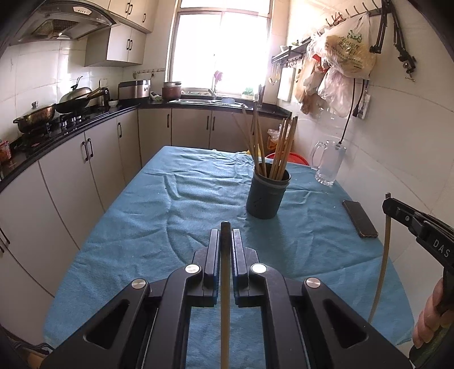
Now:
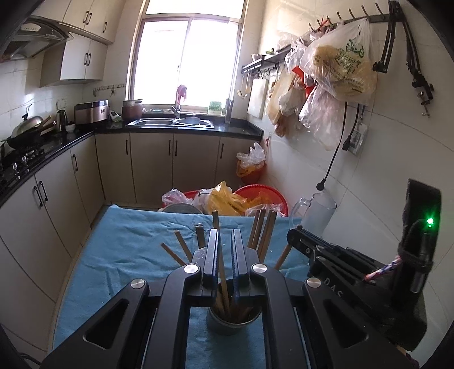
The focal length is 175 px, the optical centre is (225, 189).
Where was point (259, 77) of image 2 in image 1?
[287, 66]
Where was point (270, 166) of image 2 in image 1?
[297, 141]
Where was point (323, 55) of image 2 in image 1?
[330, 42]
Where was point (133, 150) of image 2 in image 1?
[173, 123]
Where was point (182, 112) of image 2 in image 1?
[219, 95]
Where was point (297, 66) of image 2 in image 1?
[316, 53]
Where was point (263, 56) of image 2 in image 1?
[290, 47]
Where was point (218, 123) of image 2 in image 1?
[250, 105]
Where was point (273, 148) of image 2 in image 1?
[300, 125]
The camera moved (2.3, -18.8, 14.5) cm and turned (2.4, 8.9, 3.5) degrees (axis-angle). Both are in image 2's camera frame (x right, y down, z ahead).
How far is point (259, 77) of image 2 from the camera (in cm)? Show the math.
In image 1: (287, 66)
Lens distortion: too large to triangulate
Estimated depth: about 135.1 cm
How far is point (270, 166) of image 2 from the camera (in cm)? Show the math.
In image 1: (297, 141)
Lens distortion: too large to triangulate
Estimated depth: about 121.2 cm
